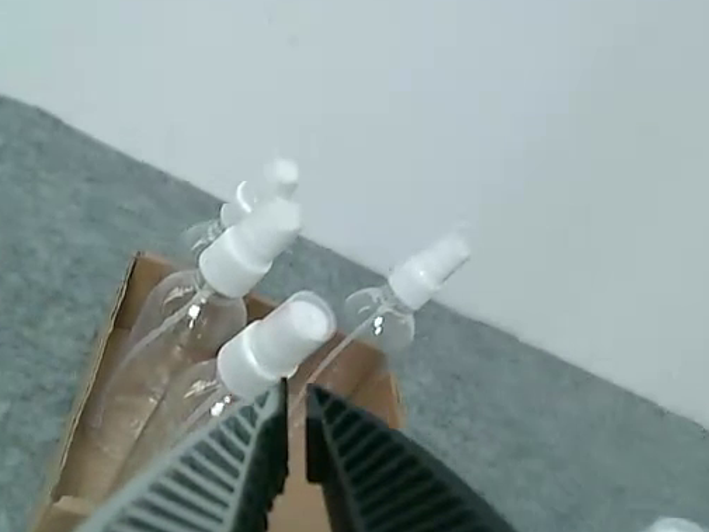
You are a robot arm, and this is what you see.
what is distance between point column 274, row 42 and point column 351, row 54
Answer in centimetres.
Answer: approx. 6.2 cm
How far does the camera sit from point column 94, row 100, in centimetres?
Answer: approx. 54.1 cm
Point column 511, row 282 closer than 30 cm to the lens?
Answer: no
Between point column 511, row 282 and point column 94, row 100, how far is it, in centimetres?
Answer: approx. 42.3 cm
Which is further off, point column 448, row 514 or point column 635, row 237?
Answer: point column 635, row 237
